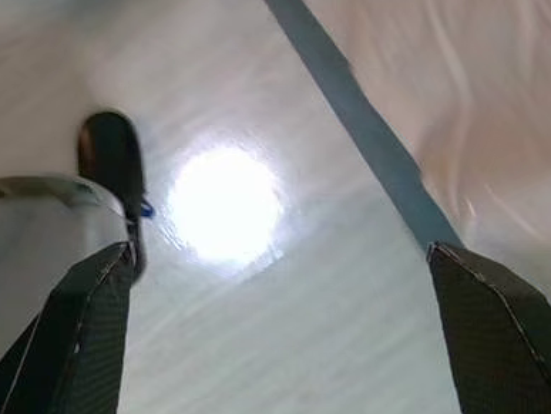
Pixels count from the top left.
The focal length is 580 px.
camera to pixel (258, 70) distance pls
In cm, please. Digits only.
61.2
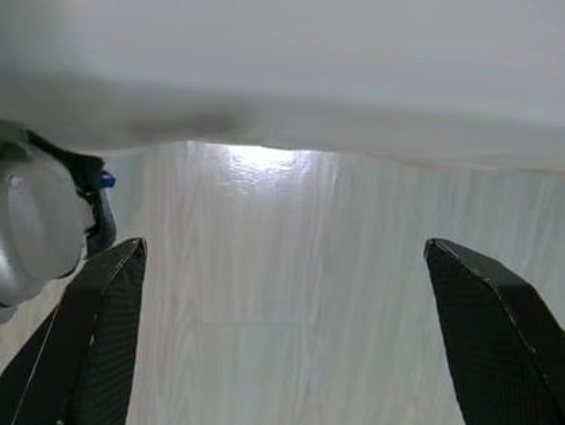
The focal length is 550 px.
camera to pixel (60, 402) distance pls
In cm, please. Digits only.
6.6
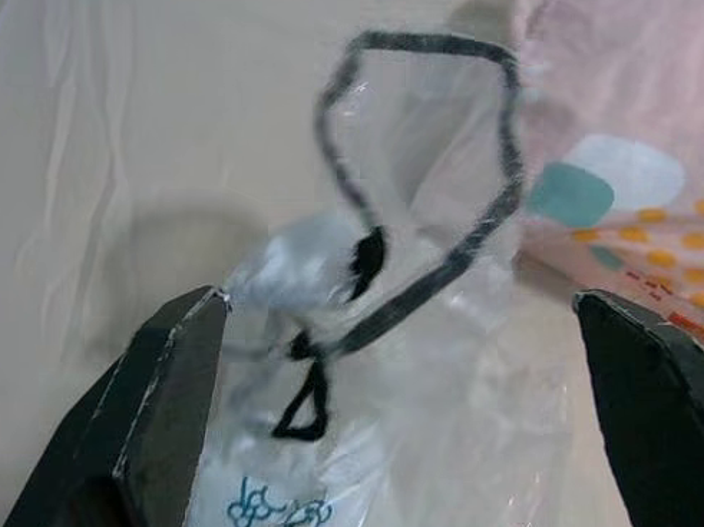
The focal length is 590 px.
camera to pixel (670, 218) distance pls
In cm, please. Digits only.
33.4
